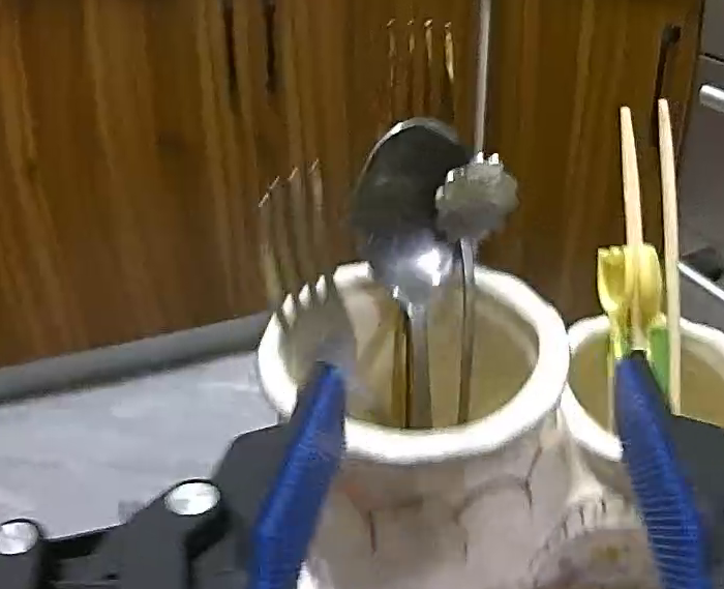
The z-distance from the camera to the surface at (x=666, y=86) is 66 centimetres.
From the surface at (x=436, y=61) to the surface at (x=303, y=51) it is 24 centimetres.
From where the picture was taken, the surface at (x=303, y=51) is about 94 centimetres away.
